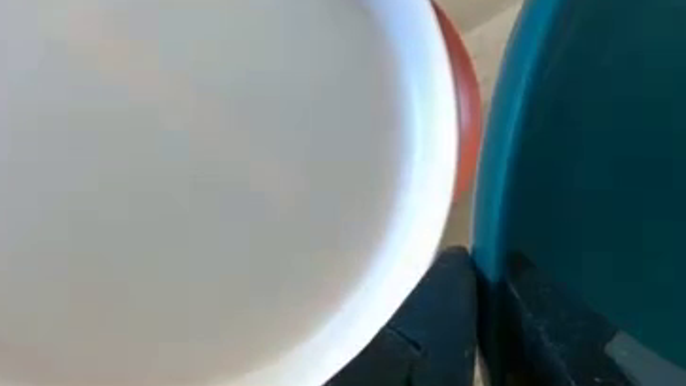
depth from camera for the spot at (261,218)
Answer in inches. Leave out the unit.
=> 7.8
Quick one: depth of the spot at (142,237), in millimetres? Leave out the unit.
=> 182
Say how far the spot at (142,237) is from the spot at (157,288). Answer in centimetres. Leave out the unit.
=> 1.5
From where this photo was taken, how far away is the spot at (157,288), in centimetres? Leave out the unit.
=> 18.1
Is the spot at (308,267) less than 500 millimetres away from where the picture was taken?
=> Yes
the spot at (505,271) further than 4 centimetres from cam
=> Yes
